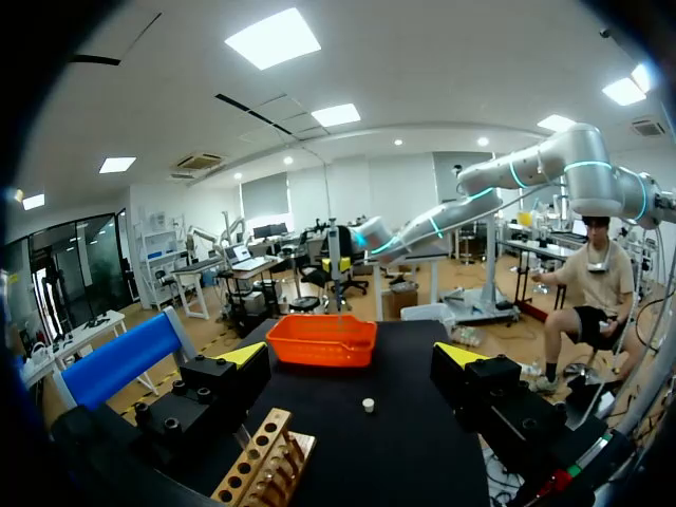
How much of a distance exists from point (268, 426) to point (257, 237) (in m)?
6.150

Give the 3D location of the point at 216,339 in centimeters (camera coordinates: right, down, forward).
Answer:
(-153.4, 87.1, 215.5)

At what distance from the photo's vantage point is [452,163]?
4.666 meters

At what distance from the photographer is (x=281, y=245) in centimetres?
539.9

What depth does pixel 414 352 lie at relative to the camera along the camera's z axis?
1.893 ft

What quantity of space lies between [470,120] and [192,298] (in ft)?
19.591

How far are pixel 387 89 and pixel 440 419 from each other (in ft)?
9.576

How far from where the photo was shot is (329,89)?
1.955m

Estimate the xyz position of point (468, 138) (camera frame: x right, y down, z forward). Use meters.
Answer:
(2.377, -2.498, 3.499)

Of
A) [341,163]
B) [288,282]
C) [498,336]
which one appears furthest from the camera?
[341,163]

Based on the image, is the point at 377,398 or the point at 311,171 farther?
the point at 311,171

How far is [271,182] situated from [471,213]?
5.853 metres

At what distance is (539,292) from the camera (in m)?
2.278

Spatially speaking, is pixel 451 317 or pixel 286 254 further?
pixel 286 254

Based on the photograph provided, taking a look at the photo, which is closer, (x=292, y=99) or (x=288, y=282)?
(x=292, y=99)

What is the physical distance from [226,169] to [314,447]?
496.5 cm

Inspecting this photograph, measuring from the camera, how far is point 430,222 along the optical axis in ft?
2.225

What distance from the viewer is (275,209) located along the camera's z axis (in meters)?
5.678

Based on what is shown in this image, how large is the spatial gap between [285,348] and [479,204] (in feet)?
2.293

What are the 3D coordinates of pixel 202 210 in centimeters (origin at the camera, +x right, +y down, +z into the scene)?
(-370.2, -134.8, 466.9)

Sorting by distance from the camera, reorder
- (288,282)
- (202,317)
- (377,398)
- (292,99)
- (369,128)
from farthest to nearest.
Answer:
(288,282), (369,128), (202,317), (292,99), (377,398)

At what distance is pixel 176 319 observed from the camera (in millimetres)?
312

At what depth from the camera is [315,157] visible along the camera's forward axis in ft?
15.184
